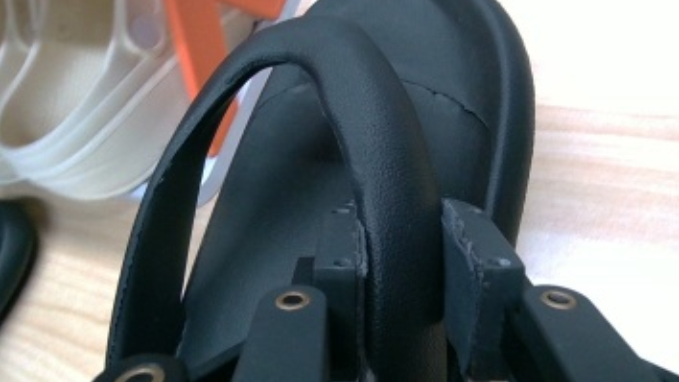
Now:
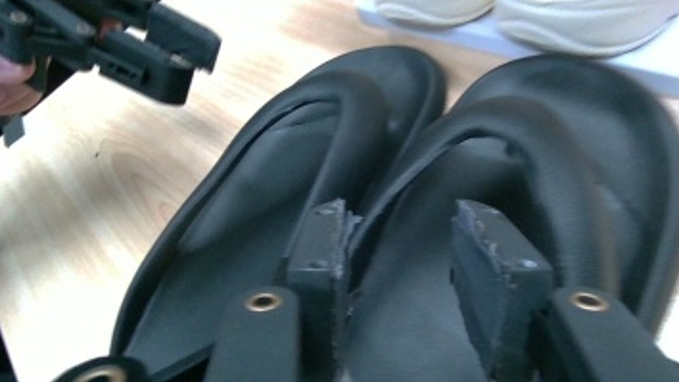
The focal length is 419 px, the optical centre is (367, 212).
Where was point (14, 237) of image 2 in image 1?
out of view
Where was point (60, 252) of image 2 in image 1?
out of view
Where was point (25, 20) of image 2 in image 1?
out of view
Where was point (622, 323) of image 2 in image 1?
on the gripper
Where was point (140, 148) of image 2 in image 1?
out of view
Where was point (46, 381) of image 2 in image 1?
out of view
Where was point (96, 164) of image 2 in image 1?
out of view
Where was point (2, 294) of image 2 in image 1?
out of view
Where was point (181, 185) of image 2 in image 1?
out of view
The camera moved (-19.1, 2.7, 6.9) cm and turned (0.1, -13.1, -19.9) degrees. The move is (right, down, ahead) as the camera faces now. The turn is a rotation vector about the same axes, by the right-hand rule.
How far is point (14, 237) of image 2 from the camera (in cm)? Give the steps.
Match in image 1: out of view, so can't triangulate
Depth by eye ≈ 31.5 cm
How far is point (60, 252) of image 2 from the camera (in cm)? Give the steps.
Match in image 1: out of view, so can't triangulate
Depth by eye ≈ 28.8 cm
